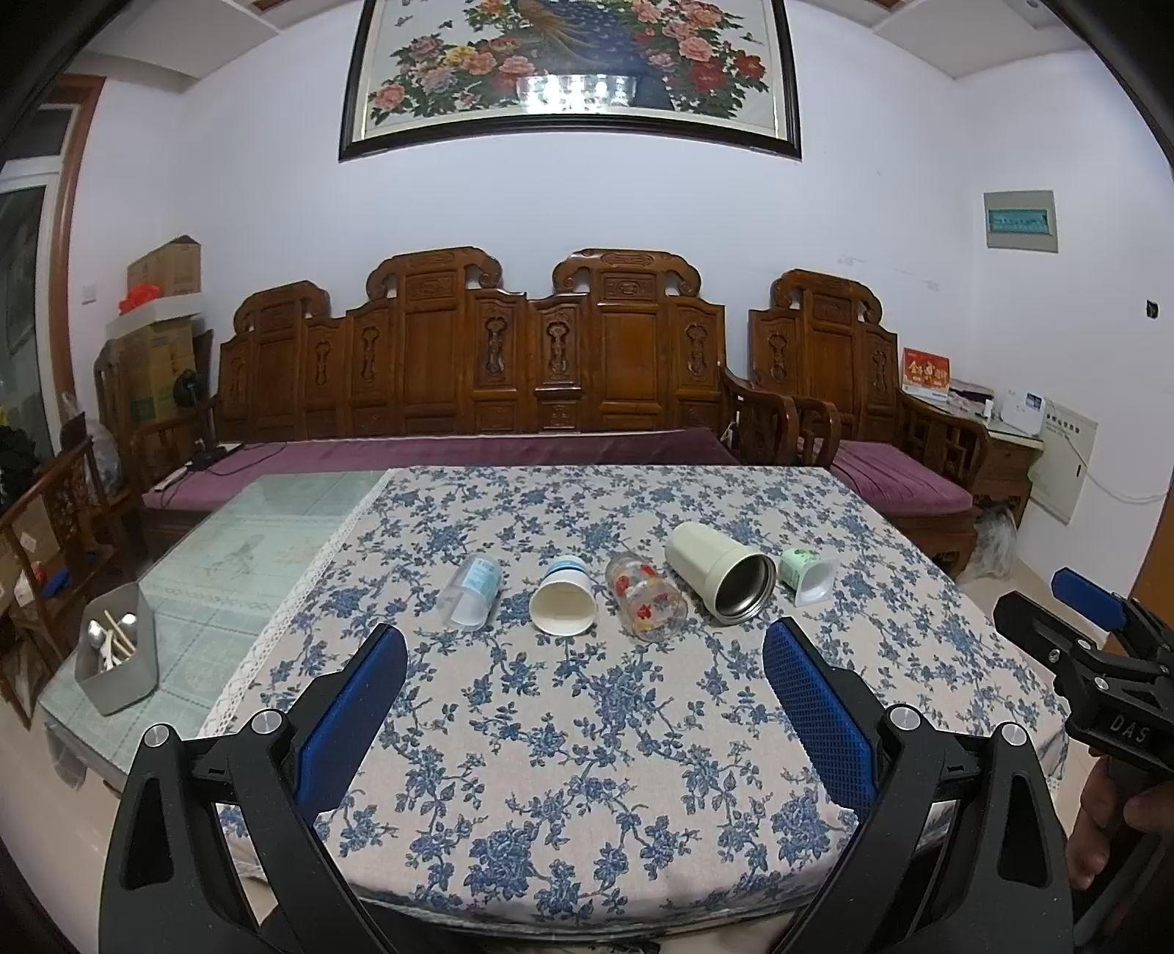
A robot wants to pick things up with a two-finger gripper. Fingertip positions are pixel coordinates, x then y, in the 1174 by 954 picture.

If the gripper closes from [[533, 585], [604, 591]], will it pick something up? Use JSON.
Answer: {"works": true}

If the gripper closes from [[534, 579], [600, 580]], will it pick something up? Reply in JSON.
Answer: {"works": true}

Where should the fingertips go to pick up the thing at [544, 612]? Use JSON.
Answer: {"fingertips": [[530, 591], [603, 586]]}

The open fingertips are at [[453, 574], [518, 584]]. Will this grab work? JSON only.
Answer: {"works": true}

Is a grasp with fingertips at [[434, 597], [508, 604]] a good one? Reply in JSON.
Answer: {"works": true}

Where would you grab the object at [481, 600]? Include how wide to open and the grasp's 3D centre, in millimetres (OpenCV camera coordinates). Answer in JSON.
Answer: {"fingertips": [[434, 602], [510, 596]], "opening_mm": 88, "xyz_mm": [-130, 114, 493]}

